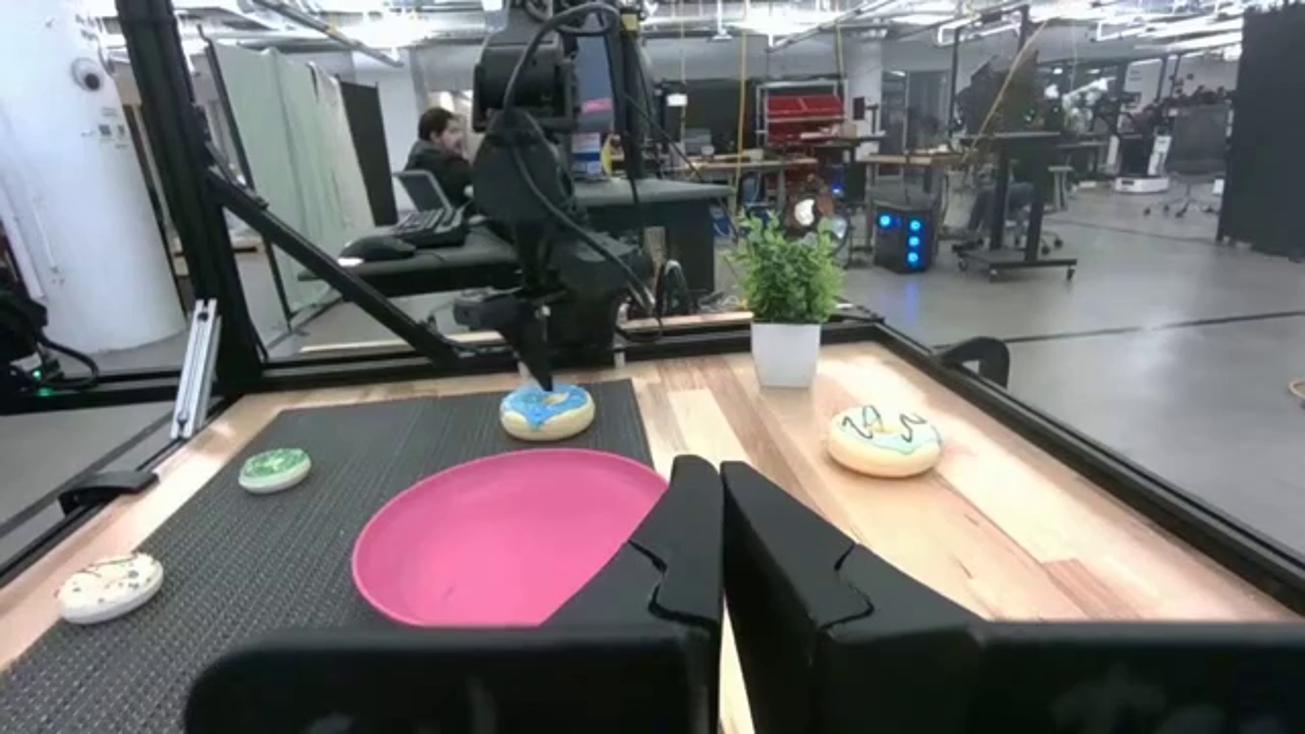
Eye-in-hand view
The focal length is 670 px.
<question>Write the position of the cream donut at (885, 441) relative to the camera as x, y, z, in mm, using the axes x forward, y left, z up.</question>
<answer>(483, -169, -51)</answer>
